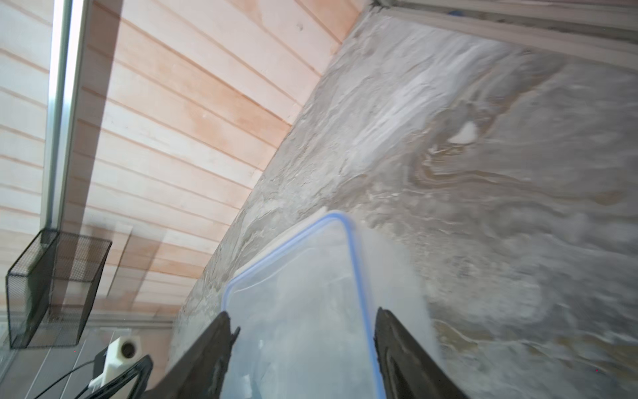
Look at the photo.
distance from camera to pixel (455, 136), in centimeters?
About 20.6 cm.
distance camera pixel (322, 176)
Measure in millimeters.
Maybe 357 mm.
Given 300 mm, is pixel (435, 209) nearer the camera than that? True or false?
True
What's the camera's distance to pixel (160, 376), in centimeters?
Somewhere near 78.0 cm.
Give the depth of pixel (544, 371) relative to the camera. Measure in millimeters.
The camera is 127 mm from pixel (544, 371).
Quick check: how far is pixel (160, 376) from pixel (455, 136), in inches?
Estimated: 42.3 in.
